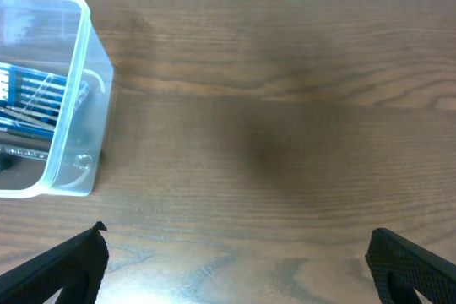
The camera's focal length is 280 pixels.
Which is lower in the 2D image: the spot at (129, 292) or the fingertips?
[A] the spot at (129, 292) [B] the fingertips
A
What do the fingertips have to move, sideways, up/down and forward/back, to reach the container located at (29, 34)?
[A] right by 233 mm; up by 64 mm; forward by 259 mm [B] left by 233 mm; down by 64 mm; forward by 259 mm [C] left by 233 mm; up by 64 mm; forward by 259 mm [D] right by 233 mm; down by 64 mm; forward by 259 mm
C
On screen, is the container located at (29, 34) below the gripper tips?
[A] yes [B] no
B
